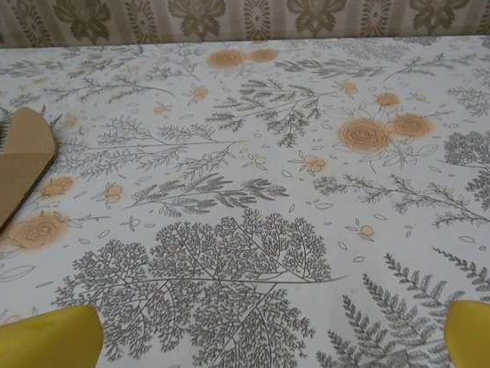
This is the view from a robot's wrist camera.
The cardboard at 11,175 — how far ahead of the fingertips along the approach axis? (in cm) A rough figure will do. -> 17 cm.
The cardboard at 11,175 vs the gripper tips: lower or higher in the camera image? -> Higher.
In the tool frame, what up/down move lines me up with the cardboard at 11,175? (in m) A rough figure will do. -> Down by 0.03 m.
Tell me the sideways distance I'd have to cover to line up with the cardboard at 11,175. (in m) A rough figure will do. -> Left by 0.20 m.
